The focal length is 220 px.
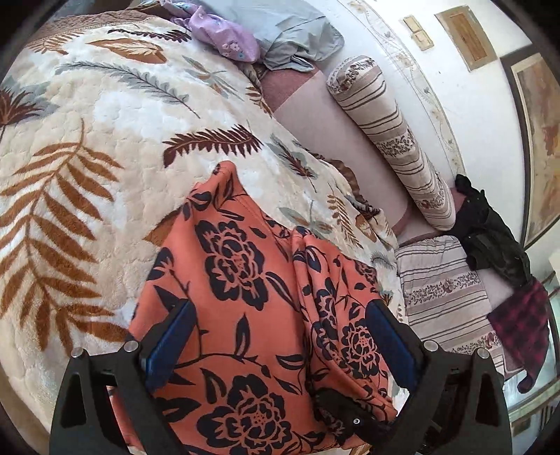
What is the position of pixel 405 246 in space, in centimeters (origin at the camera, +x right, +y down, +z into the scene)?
(52.0, 2.5, 78.1)

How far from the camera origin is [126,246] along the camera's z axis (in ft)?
0.408

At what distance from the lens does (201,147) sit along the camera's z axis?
237 millimetres

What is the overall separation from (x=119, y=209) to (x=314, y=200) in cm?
35.2

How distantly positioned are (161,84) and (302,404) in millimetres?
423

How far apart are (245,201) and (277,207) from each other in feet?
0.311

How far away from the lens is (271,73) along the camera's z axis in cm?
47.7

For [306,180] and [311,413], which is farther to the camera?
[306,180]

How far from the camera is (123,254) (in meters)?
0.120

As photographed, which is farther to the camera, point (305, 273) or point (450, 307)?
point (450, 307)

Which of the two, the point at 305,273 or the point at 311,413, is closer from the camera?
the point at 311,413

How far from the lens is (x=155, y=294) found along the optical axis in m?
0.103

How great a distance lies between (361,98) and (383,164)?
0.256m

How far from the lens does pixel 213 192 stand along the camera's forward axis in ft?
0.587

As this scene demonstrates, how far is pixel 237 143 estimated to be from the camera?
30.5 centimetres

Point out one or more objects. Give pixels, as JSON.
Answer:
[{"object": "leaf-print fleece blanket", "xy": [88, 140]}]

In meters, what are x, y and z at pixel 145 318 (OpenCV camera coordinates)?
(-0.070, 0.041, 0.092)

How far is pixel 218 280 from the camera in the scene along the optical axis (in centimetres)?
14.5
